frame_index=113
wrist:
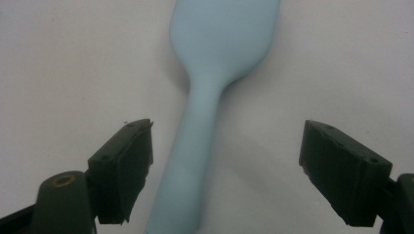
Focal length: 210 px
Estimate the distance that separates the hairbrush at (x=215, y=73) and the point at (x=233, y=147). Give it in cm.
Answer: 5.7
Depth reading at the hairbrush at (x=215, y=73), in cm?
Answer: 13.9
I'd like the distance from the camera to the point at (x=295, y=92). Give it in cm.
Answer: 16.8
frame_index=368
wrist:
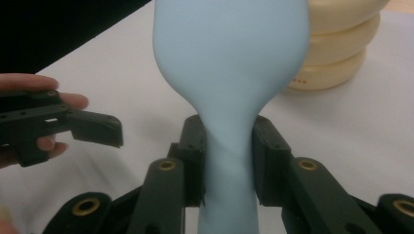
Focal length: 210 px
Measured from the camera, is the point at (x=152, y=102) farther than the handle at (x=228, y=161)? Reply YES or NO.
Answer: YES
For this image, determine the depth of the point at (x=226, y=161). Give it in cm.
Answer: 8.5
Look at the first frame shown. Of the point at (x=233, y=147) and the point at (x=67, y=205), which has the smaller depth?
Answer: point at (x=67, y=205)
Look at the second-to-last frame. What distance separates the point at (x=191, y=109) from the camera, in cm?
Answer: 13.7
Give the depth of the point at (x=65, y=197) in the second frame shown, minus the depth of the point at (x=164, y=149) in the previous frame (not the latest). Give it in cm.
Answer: 5.0
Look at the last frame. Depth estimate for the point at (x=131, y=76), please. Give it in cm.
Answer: 30.9
